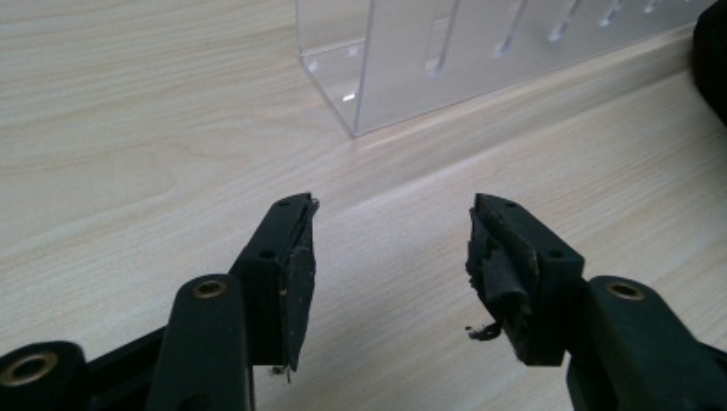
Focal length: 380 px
nearer the camera, the surface at 253,259 or the surface at 95,311	the surface at 253,259
the surface at 683,239/the surface at 645,72 closer to camera	the surface at 683,239
the surface at 496,229 distance from viewpoint	94mm
depth at the surface at 522,58	194mm
